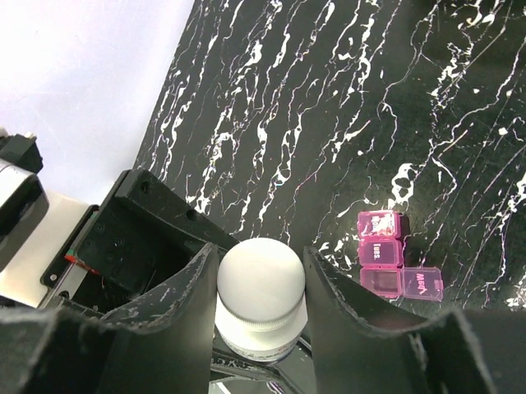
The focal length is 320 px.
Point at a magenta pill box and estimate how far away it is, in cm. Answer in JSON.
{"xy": [375, 223], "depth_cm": 32.9}
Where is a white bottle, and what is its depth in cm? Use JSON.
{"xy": [261, 309], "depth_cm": 13.1}
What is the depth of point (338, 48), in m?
0.414
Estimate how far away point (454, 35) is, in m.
0.329
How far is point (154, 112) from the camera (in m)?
0.672
